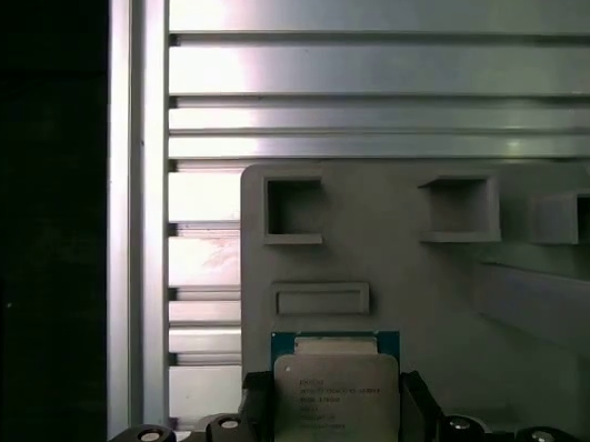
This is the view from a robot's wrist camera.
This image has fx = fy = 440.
From the lens, the surface at (401, 187) is about 10.6 in away.
From the look of it, the cpu at (336, 417) is 5.8 in from the camera.
Measured from the camera, the grey plate at (399, 244) is 10.5 in away.
